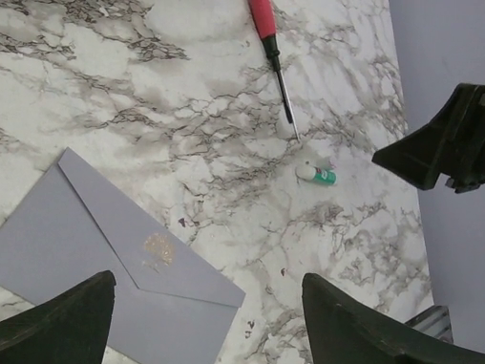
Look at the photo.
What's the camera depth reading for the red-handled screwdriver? 44.7 centimeters
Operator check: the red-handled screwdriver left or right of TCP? Right
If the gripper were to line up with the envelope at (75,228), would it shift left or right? Left
